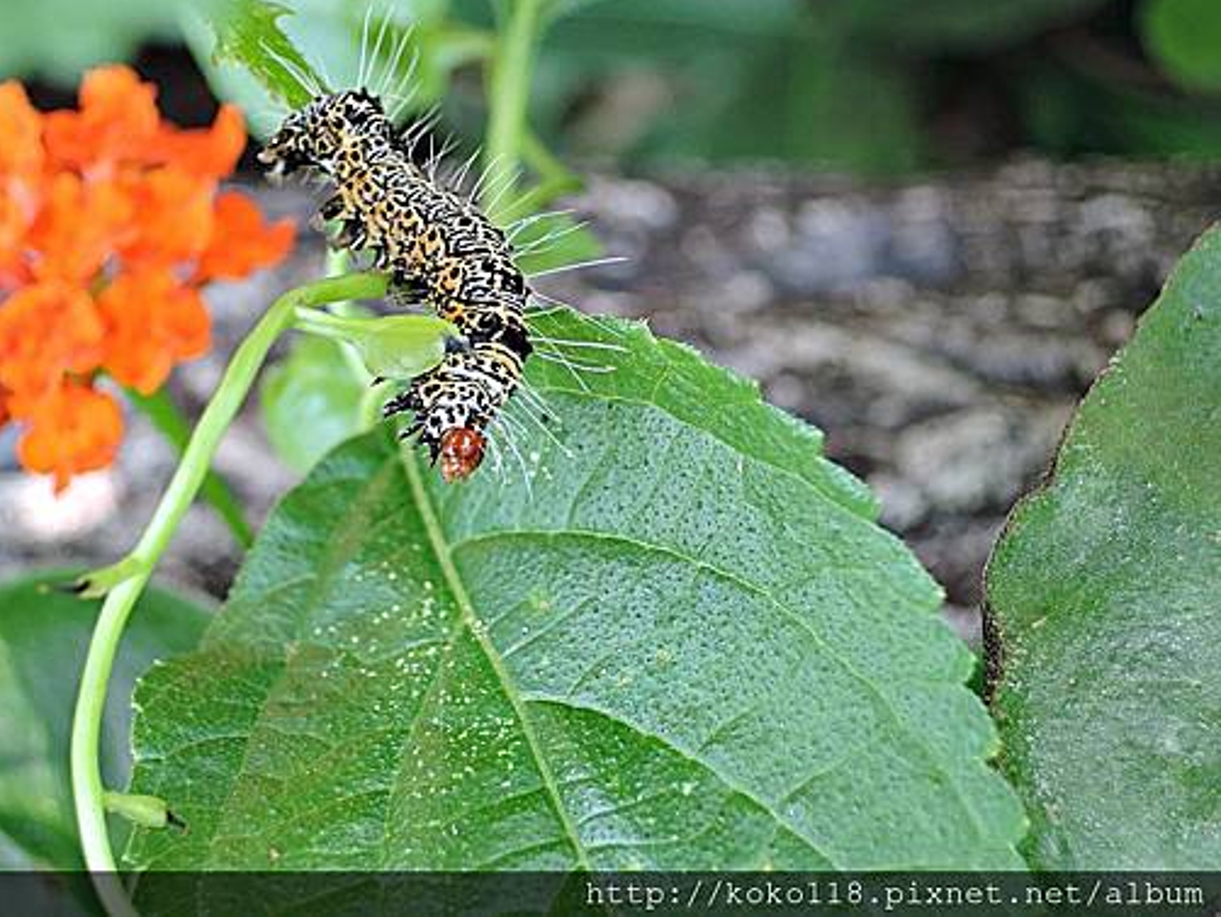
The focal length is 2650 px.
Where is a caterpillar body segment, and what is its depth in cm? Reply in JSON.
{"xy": [421, 268], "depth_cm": 16.8}
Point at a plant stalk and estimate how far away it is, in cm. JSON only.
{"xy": [154, 550], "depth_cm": 16.6}
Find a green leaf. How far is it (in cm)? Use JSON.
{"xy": [582, 657], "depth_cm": 16.2}
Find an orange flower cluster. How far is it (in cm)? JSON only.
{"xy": [42, 280], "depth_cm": 18.1}
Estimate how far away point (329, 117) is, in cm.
17.9
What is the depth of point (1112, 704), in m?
0.158
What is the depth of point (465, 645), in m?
0.166
